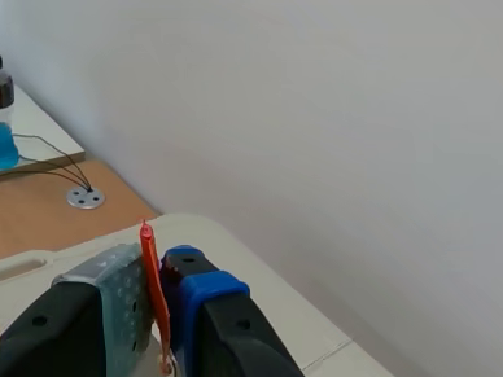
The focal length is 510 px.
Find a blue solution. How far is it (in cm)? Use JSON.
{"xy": [0, 153], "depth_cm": 102.3}
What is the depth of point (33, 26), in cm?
117.4
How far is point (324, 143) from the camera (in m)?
0.656
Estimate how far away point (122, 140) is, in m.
1.035
